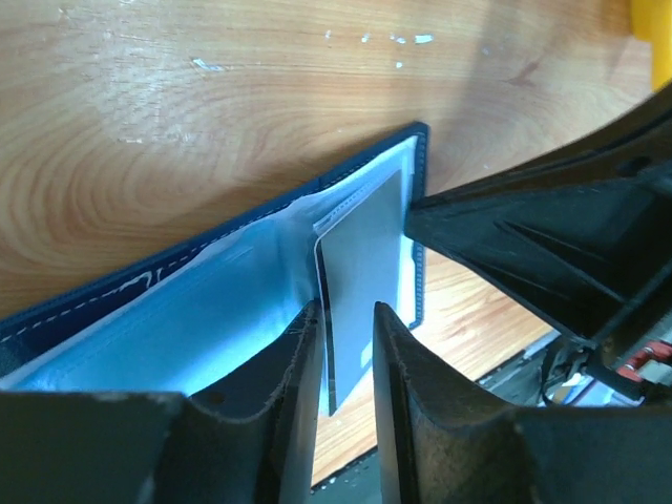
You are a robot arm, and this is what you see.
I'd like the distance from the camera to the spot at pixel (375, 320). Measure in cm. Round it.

13cm.

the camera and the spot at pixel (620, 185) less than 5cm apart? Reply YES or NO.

NO.

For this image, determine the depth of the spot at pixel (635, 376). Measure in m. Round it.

0.14m.

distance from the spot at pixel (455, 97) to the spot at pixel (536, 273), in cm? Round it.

8cm.

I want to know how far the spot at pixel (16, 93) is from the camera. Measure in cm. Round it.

9cm.

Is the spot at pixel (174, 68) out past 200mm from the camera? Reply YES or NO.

NO.

